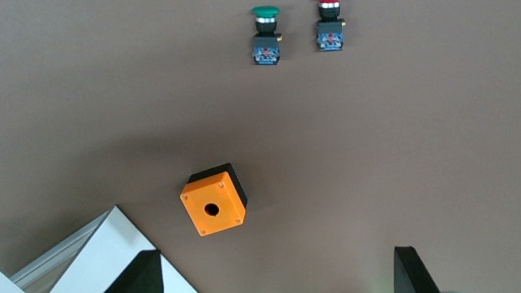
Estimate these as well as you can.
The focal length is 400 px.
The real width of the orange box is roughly 89 millimetres.
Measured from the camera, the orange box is 583 millimetres away.
